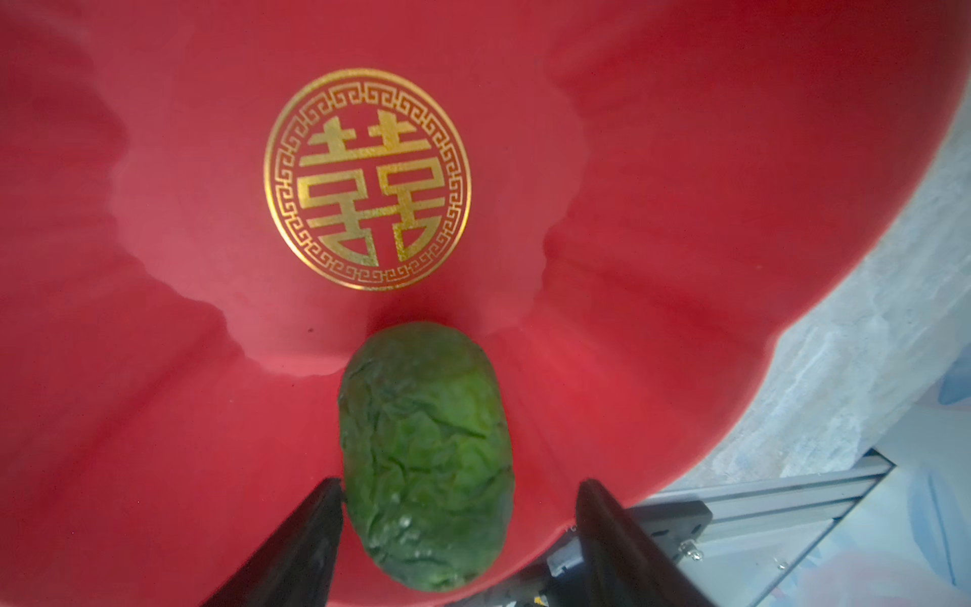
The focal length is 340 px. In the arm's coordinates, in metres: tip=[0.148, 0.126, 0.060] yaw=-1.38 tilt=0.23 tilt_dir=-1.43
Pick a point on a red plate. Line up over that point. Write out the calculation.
Red plate: at (157, 368)
Spot straight below the gripper: (467, 498)
Gap right in the image ≈ -0.089 m
Gap up in the image ≈ 0.023 m
Image right, in the arm's axes = (cos(yaw), sin(yaw)) = (cos(-1.38), sin(-1.38)) = (0.190, -0.982)
Image up, in the arm's axes = (-sin(yaw), cos(yaw)) = (0.982, 0.190)
Move = gap right × image right + gap up × image up = -0.089 × (0.190, -0.982) + 0.023 × (0.982, 0.190) = (0.006, 0.092) m
New position = tip + move = (0.148, 0.126) + (0.006, 0.092) = (0.154, 0.218) m
Distance to move = √(0.006² + 0.092²) = 0.092 m
Already lined up (within 0.02 m)? 0.092 ≥ 0.02, so no
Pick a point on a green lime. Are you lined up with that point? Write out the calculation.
Green lime: at (425, 452)
Spot straight below the gripper: (467, 498)
Gap right in the image ≈ -0.011 m
Gap up in the image ≈ 0.016 m
Image right, in the arm's axes = (cos(yaw), sin(yaw)) = (cos(-1.38), sin(-1.38)) = (0.190, -0.982)
Image up, in the arm's axes = (-sin(yaw), cos(yaw)) = (0.982, 0.190)
Move = gap right × image right + gap up × image up = -0.011 × (0.190, -0.982) + 0.016 × (0.982, 0.190) = (0.014, 0.014) m
New position = tip + move = (0.148, 0.126) + (0.014, 0.014) = (0.162, 0.140) m
Distance to move = √(0.014² + 0.014²) = 0.01980 m
Lined up (within 0.02 m)? 0.01980 < 0.02, so yes
